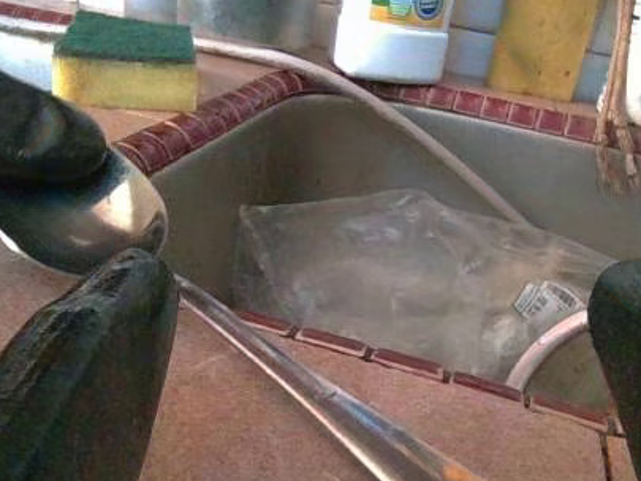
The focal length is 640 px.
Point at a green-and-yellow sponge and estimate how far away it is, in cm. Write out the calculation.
Location: (113, 62)
Edges: (53, 57), (193, 64)
Apparent size = sqrt((193 - 53)**2 + (64 - 57)**2) = 140 px
True size ~ 6.5 cm
Distance from the camera = focal length * true size / apparent size = 640 * 6.5 / 140 = 29.7 cm
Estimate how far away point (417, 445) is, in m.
0.13
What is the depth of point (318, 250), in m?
0.41
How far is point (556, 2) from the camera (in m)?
0.45
